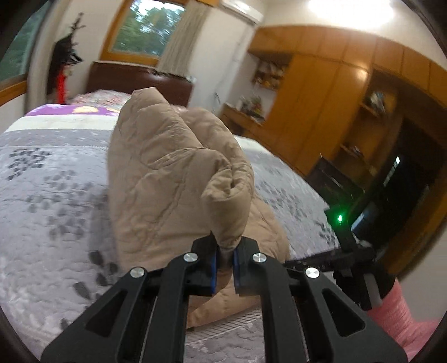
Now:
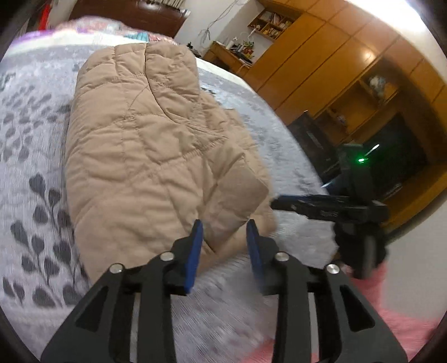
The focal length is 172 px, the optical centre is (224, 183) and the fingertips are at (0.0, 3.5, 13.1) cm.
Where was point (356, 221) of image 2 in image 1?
[349, 265]
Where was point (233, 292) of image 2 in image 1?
[260, 333]
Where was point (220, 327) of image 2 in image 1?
[248, 359]
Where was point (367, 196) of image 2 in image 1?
[350, 245]
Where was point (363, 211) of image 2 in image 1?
[350, 257]
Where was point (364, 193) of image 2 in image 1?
[347, 243]
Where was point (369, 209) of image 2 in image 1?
[354, 253]
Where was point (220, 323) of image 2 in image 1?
[248, 356]
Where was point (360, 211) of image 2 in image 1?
[349, 257]
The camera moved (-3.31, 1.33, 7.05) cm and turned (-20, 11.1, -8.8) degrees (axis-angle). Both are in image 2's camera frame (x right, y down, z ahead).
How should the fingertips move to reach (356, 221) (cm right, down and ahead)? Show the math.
Match in image 1: (349, 265)
Lens distortion: noticeable, but triangulation still works here
Without the rotation = (349, 265) rotated by (20, -11.1, 8.8) degrees = (288, 207)
Disparity in x = 288 - 356 = -68 px
Pixels from centre = 288 - 224 = 64 px
Depth = (focal length · move right - pixels from centre · move ahead) / disparity = (172 · (-3.31) - 64 · 7.05) / (-68) = (-569.32 - 451.2) / (-68) = -1020.52 / (-68) = 15.0 cm
Right of the camera ≈ 15.0 cm
Down from the camera ≈ 4.2 cm
From the fingertips = (right, down, depth) - fingertips = (15.0, 4.2, 15.0) - (0.0, 3.5, 13.1) = (15.0, 0.7, 1.9) cm
Would closing now pinch that exact spot? no
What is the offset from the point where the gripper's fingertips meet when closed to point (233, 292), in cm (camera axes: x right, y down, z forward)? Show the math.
Match in image 1: (260, 333)
Lens distortion: too large to triangulate
Estimated depth ≈ 21.3 cm
Right of the camera ≈ 1.3 cm
Down from the camera ≈ 15.8 cm
From the fingertips = (right, down, depth) - fingertips = (1.3, 15.8, 21.3) - (0.0, 3.5, 13.1) = (1.3, 12.3, 8.2) cm
Would closing now pinch that exact spot? no
